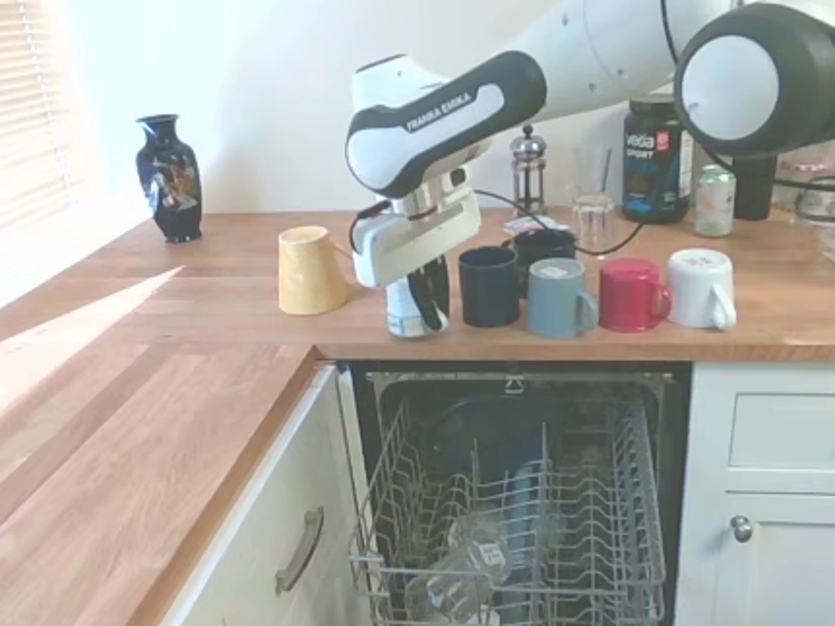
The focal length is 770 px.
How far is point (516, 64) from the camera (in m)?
0.67
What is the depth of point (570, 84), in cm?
67.1
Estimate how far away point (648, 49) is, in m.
0.62
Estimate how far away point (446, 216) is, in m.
1.01
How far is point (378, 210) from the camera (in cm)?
93.7
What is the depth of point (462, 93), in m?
0.71
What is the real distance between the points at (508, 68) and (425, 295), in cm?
39.8
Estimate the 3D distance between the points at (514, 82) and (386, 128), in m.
0.15
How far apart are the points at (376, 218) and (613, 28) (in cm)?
40.2
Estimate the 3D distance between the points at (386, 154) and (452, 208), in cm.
24.5
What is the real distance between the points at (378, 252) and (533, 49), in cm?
34.4
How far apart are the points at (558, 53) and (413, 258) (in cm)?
37.5
